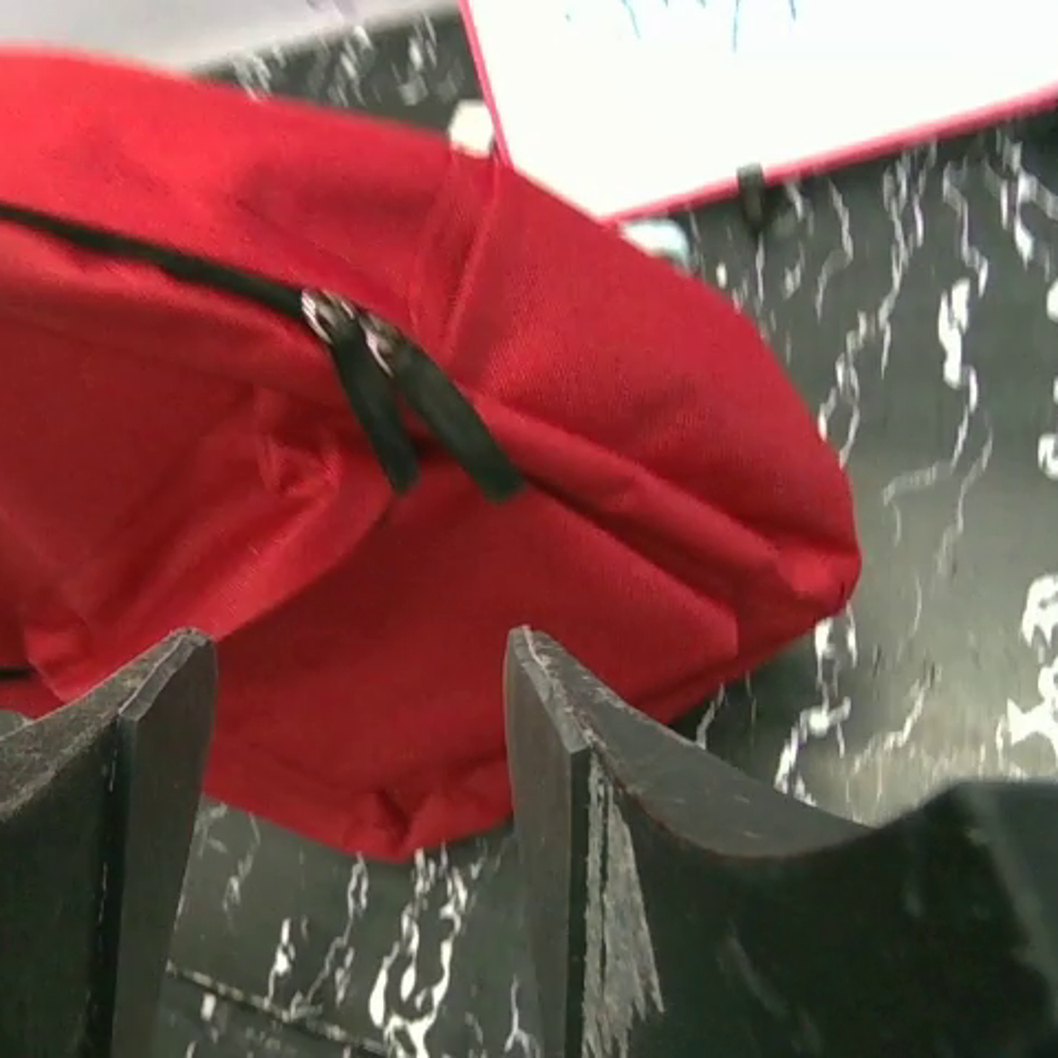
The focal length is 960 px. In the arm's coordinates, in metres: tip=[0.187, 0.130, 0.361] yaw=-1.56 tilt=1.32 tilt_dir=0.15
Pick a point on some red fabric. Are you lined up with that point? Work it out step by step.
Red fabric: pixel (16, 446)
Spot straight below the gripper: (755, 843)
Error right in the image: about -0.122 m
Error up in the image: about 0.083 m
Image right, in the arm's axes = (cos(yaw), sin(yaw)) = (cos(-1.56), sin(-1.56)) = (0.011, -1.000)
Image up, in the arm's axes = (-sin(yaw), cos(yaw)) = (1.000, 0.011)
Move = error right * image right + error up * image up = -0.122 * (0.011, -1.000) + 0.083 * (1.000, 0.011) = (0.082, 0.123) m
New position = tip + move = (0.187, 0.130) + (0.082, 0.123) = (0.269, 0.253) m
Length of the move = sqrt(0.082^2 + 0.123^2) = 0.148 m
Lined up (within 0.02 m)? 0.148 >= 0.02, so no
